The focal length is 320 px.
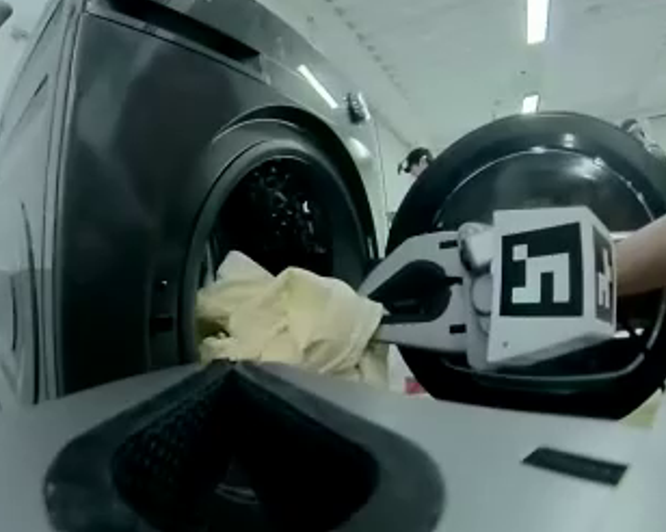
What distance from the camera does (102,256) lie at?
18.3cm

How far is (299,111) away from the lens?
385mm

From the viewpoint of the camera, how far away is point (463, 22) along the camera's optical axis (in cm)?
283.9

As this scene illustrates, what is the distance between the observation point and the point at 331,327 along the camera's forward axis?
274 mm

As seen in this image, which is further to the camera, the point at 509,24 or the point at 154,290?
the point at 509,24

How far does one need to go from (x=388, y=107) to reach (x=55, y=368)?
459.7cm

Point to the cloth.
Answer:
[292, 316]

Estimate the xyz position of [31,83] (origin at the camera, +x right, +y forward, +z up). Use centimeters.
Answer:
(-31.6, 21.2, 19.0)

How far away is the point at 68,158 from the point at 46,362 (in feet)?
0.473

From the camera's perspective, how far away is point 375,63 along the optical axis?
136.13 inches

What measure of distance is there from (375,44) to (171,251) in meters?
3.770

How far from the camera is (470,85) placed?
4.237 metres

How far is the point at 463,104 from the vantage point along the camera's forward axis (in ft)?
15.977

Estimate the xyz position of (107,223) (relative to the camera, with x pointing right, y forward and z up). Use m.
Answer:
(-0.150, 0.183, 0.024)

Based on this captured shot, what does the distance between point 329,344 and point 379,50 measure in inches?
152.46

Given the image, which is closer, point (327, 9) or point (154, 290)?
point (154, 290)

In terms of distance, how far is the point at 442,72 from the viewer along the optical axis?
382.4cm

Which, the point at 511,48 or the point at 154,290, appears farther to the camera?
the point at 511,48
